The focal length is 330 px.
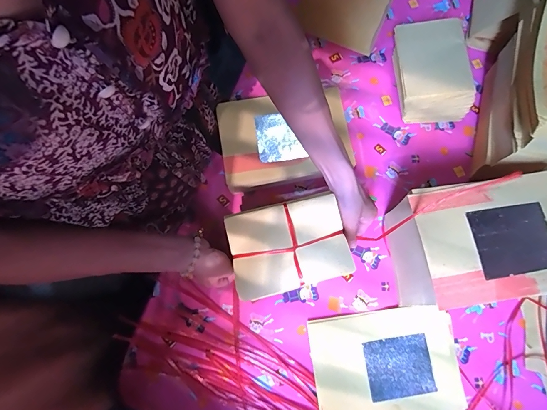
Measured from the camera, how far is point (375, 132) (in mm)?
635

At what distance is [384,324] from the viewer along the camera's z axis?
539 mm

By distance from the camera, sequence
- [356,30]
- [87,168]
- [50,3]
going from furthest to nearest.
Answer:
[356,30] → [87,168] → [50,3]

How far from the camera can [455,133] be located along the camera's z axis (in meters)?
0.62

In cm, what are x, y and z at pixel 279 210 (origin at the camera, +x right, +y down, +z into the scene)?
(1.0, 0.8, 47.2)

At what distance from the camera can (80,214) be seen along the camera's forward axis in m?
0.38

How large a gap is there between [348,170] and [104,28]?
312mm

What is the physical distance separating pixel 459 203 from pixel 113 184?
41.5cm

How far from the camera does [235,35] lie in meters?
0.35

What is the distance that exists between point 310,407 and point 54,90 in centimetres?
52.1

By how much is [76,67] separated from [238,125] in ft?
1.26

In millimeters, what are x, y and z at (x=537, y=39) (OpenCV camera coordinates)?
(384, -241, 456)

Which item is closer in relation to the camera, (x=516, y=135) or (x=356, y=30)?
(x=516, y=135)

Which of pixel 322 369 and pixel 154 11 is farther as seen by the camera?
pixel 322 369

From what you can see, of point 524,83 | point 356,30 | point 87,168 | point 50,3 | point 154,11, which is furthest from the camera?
point 356,30

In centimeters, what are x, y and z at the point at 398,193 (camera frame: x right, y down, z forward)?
(23.3, -2.1, 59.9)

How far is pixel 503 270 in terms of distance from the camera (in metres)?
0.40

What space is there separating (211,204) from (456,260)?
1.338 ft

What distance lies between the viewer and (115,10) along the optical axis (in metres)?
0.22

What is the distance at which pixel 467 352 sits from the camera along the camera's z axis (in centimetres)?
52.0

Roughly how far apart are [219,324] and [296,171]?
0.29 meters

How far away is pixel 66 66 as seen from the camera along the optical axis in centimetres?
21.9

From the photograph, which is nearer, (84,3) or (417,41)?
(84,3)
